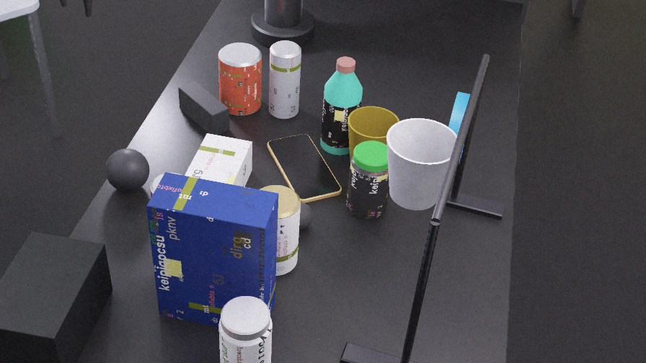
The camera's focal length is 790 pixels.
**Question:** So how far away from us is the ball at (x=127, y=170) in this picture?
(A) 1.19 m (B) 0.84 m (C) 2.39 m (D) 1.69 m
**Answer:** (A) 1.19 m

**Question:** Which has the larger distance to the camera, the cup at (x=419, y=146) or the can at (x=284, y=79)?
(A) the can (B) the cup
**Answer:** (A) the can

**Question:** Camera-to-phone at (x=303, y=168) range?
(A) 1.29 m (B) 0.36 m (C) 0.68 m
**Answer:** (A) 1.29 m

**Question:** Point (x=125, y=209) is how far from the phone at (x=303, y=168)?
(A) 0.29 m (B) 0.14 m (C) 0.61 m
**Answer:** (A) 0.29 m

